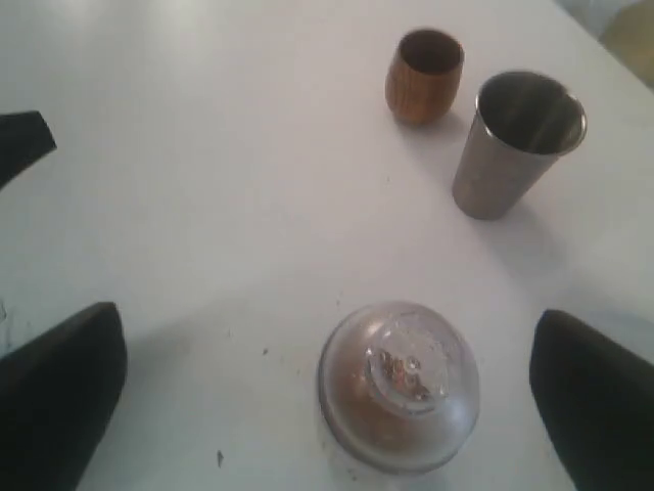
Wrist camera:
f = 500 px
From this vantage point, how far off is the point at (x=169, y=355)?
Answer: Estimated at 417 millimetres.
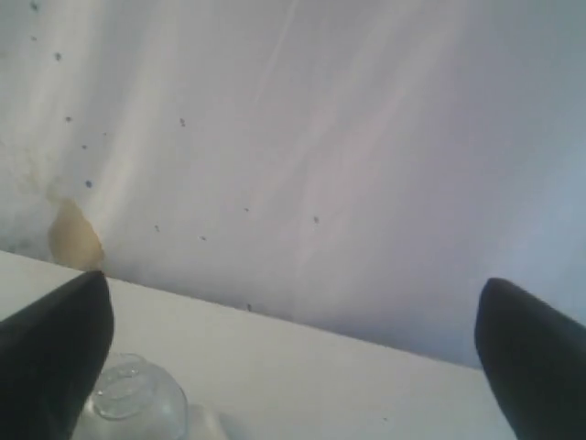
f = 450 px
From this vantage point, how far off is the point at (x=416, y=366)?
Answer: Estimated at 604 millimetres.
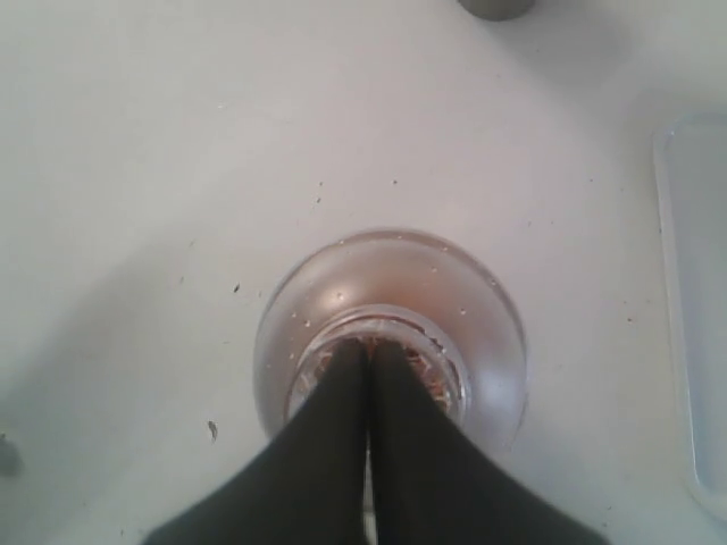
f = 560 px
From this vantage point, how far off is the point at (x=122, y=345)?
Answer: Estimated at 335 millimetres.
